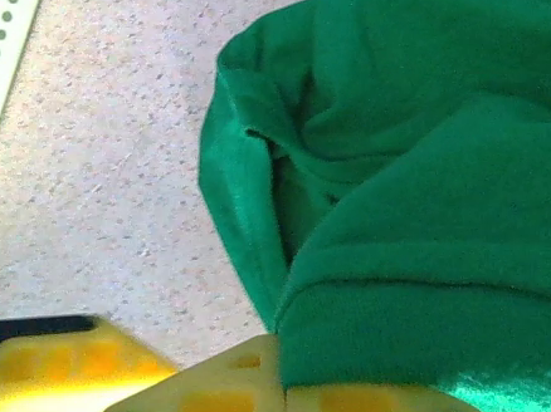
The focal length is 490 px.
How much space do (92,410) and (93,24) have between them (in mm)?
298

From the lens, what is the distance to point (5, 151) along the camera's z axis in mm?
411

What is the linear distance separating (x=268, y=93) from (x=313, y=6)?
0.169ft

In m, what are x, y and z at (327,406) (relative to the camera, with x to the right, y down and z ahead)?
(0.007, 0.028, 0.070)

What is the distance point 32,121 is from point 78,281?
0.450 ft

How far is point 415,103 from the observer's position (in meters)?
0.204

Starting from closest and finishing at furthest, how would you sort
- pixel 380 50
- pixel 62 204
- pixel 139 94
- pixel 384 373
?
pixel 384 373
pixel 380 50
pixel 139 94
pixel 62 204

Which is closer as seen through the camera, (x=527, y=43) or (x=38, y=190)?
(x=527, y=43)

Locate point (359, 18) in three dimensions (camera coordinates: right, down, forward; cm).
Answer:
(3.6, -8.0, 20.6)

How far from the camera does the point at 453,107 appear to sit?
19.4cm

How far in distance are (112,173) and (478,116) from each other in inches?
10.05

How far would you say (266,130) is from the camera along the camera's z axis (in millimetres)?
214

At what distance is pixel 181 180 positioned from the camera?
1.039 ft

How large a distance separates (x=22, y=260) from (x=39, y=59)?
16.3cm

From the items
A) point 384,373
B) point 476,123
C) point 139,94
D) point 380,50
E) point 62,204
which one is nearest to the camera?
point 384,373

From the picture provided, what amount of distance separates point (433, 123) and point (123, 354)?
0.143 m

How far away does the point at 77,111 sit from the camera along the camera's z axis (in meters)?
0.366

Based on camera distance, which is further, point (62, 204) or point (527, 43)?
point (62, 204)

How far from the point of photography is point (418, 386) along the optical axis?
72mm

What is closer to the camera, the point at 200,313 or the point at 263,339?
the point at 263,339

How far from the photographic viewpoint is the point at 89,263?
0.359 m

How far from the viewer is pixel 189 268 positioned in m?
0.314

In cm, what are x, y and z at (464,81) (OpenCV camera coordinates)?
(7.6, -5.0, 19.4)
